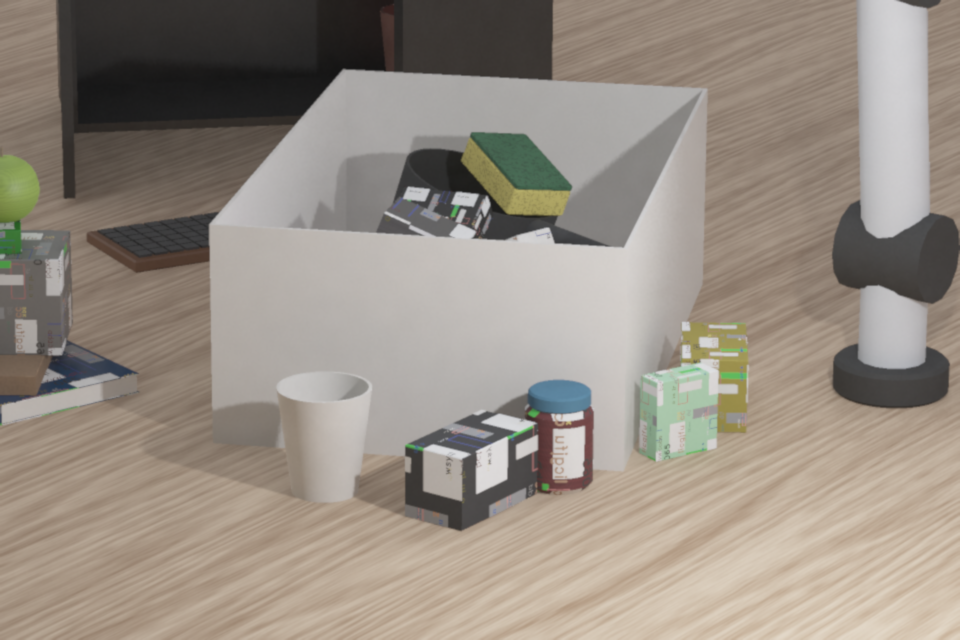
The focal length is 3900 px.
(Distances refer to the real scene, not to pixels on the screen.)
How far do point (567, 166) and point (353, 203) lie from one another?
24.4 cm

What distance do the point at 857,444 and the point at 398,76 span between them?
0.759 meters

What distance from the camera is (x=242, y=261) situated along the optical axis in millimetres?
3704

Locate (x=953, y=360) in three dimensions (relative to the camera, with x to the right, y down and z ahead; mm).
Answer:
(487, 42, 4018)

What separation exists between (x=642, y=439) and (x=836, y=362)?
27.4cm

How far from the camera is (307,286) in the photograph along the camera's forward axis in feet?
12.138

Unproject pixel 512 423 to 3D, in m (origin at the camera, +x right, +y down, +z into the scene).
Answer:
(0.030, 0.096, 3.615)

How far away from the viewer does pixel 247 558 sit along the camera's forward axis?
137.03 inches

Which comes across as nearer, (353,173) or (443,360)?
(443,360)

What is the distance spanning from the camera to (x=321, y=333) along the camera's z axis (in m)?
3.712

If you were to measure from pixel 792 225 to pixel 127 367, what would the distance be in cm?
88.5

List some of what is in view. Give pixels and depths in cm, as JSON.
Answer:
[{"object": "jar", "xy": [562, 435], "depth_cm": 361.4}]

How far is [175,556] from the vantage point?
3.484 meters

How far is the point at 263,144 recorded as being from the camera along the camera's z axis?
4788mm

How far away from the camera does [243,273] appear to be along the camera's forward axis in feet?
12.163

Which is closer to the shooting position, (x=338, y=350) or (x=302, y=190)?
(x=338, y=350)

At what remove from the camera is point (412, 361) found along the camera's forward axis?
12.152 feet

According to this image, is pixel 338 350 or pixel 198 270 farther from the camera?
pixel 198 270
